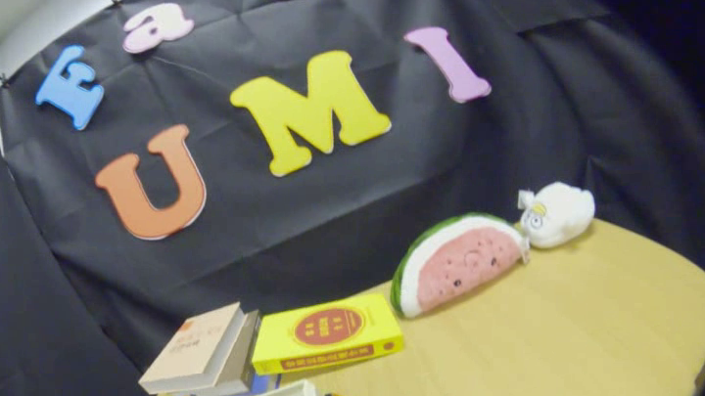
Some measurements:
the depth at the yellow book seen at <329, 334>? About 51 centimeters.
what depth is the tan book seen at <205, 354> at About 46 centimeters.
Next, the distance between the yellow book seen at <329, 334> and the watermelon plush seen at <459, 261>. About 29 centimeters.
Is the watermelon plush seen at <459, 261> farther from the camera than the spot at pixel <105, 75>? Reply YES or NO. NO.
Estimate the distance from the camera to the spot at pixel <28, 374>. About 36 centimeters.
distance camera the spot at pixel <291, 30> About 81 centimeters.
Is the spot at pixel <174, 266> at less than 160 centimeters from the camera? Reply YES or NO. YES.
Please report the distance between the lens and the spot at pixel <82, 135>. About 72 centimeters.
